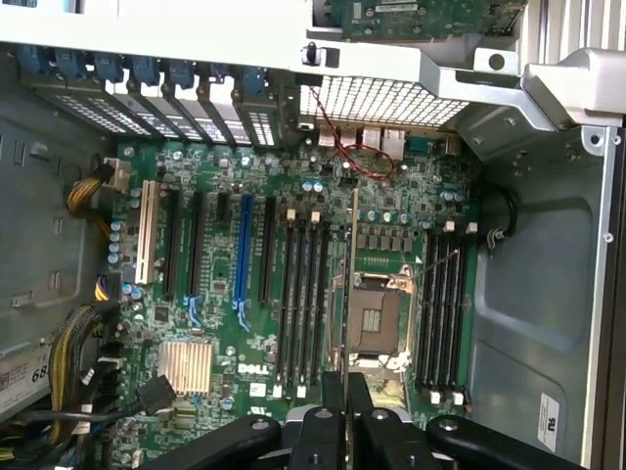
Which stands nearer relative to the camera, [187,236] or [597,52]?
[597,52]

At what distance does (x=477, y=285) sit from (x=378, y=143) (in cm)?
15.6

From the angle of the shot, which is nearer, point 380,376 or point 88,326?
point 88,326

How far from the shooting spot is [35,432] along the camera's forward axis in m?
0.275

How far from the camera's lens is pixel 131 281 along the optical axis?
32.8cm

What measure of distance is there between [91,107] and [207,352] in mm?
208

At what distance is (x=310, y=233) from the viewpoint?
13.27 inches

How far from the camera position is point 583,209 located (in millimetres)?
219

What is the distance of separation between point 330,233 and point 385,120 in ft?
0.343

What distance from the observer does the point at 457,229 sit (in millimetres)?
329

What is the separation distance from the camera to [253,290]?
0.337 m

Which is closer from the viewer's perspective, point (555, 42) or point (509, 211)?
point (509, 211)

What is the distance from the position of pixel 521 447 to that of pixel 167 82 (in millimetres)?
235

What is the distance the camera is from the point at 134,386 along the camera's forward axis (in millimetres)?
332

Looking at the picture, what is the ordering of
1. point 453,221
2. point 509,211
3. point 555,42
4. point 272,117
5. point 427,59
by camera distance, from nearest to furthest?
1. point 427,59
2. point 272,117
3. point 509,211
4. point 453,221
5. point 555,42

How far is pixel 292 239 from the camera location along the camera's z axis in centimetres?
33.7

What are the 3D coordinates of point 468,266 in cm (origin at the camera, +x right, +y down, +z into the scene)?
(14.0, 2.4, 34.5)

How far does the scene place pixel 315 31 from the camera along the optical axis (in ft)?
1.038

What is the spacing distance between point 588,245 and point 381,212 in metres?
0.161

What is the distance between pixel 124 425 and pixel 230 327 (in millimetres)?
121

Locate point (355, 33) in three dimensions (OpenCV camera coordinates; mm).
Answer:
(37, -176, 327)

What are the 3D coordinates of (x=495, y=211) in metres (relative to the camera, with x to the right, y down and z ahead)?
(0.154, -0.024, 0.322)

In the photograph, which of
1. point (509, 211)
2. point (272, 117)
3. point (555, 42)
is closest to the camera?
point (272, 117)
